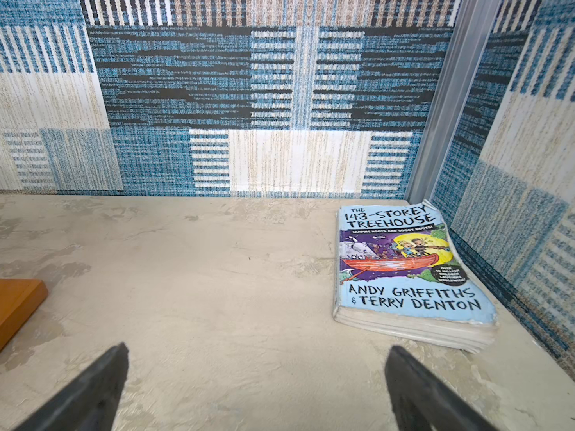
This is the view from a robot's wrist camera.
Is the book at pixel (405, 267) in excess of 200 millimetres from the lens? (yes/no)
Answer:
yes
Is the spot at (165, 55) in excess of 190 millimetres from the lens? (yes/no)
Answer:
yes
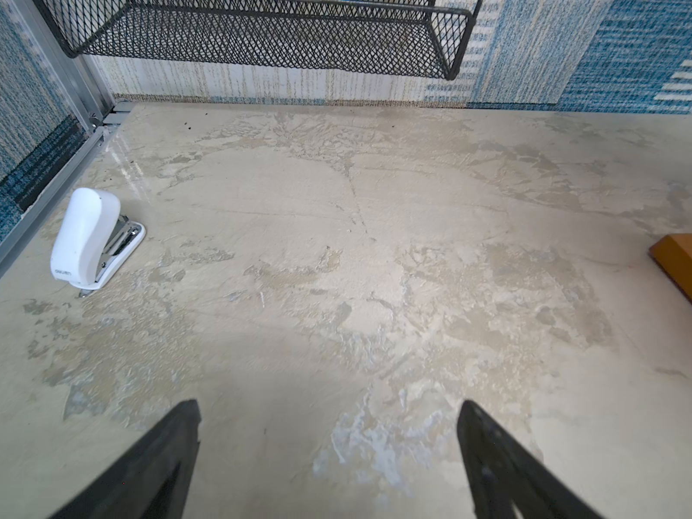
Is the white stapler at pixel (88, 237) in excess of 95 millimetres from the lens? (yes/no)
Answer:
yes
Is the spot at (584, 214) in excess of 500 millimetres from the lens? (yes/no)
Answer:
no
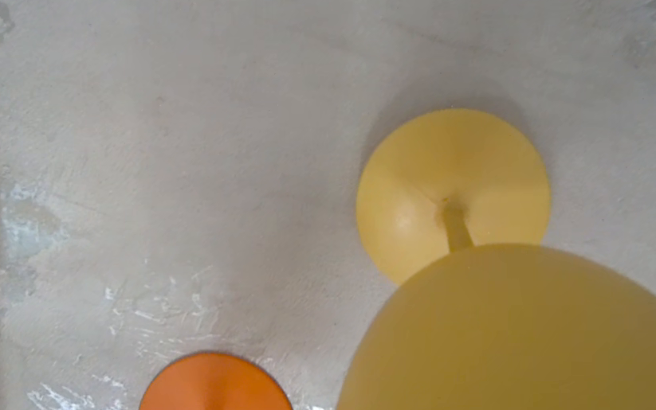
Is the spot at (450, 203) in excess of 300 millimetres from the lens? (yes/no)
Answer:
no
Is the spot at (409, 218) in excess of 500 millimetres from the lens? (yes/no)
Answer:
no
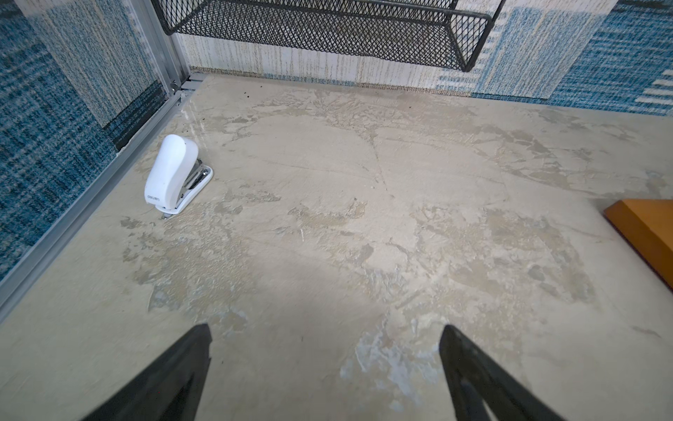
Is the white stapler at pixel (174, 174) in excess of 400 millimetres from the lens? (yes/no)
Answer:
no
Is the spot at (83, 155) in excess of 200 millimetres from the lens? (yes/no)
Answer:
yes
